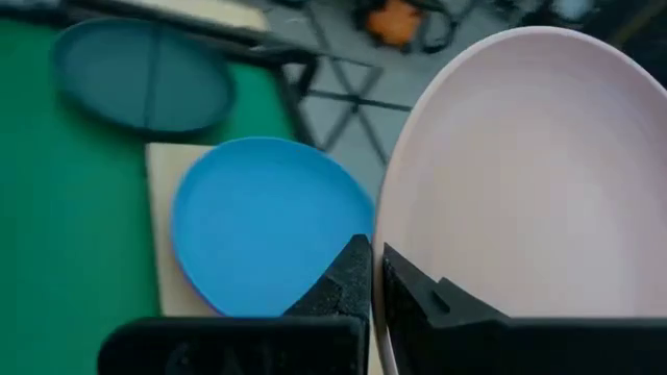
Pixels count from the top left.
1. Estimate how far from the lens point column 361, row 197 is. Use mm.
~348 mm
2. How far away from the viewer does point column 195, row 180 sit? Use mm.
~287 mm
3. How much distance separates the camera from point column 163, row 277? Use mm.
~253 mm
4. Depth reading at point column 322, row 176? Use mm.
~349 mm
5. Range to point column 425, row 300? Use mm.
~64 mm
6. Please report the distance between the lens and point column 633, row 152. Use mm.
~164 mm
